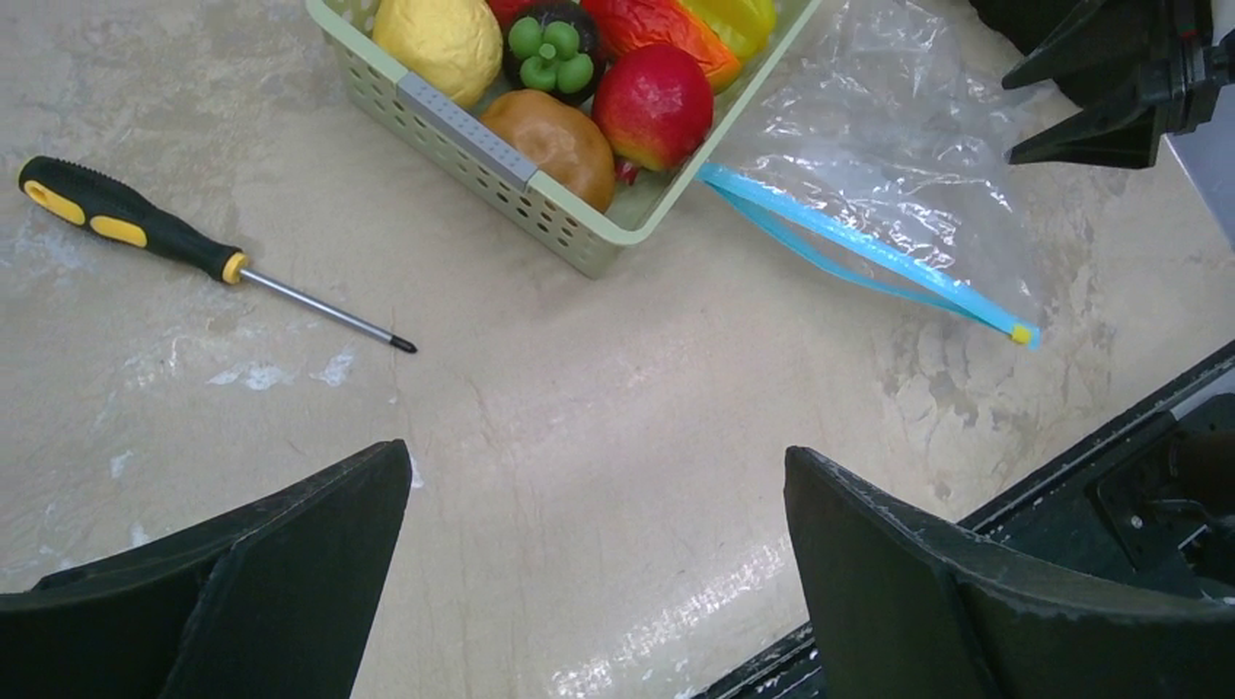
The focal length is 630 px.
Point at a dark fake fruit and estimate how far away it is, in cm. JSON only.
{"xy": [551, 58], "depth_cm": 35.3}
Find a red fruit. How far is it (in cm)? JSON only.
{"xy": [654, 102], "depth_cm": 36.5}
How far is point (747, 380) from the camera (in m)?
0.416
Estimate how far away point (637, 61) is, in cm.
36.8
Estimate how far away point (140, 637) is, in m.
0.065
